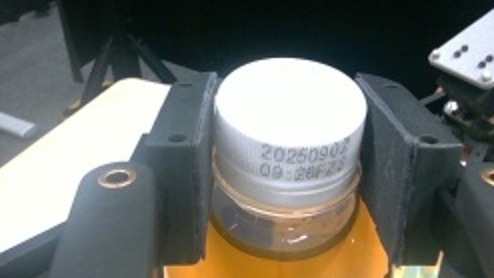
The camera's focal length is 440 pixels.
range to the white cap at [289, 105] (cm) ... 9.2
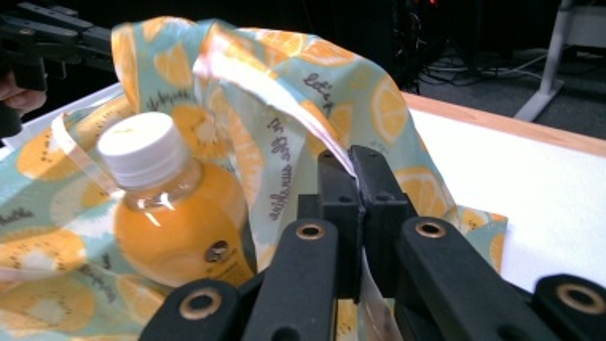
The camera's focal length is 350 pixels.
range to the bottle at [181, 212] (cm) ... 14.4
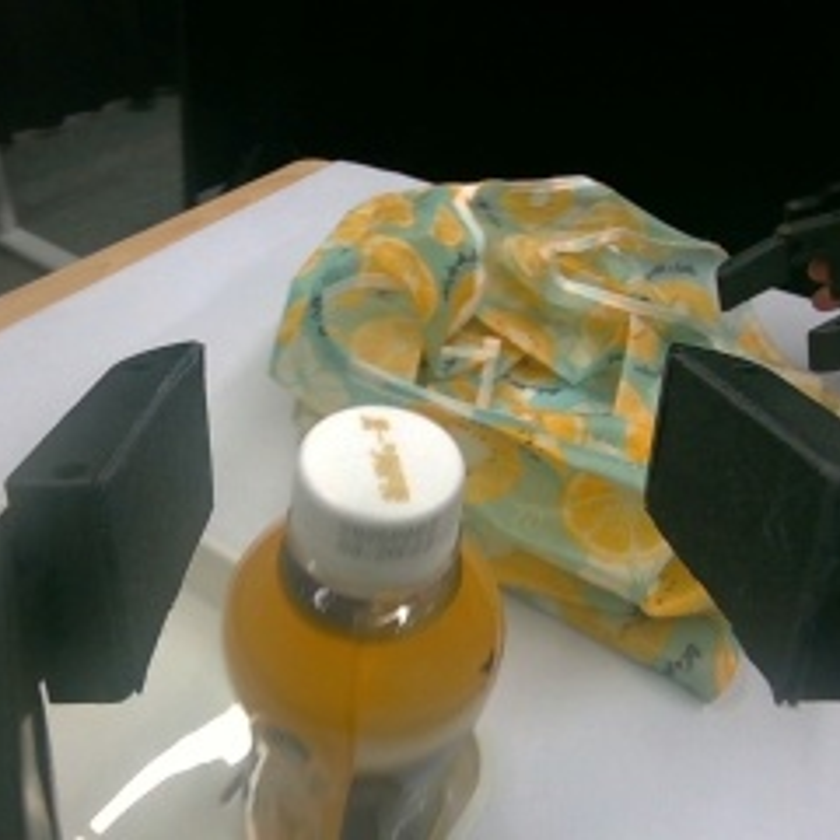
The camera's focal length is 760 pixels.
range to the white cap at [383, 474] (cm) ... 12.9
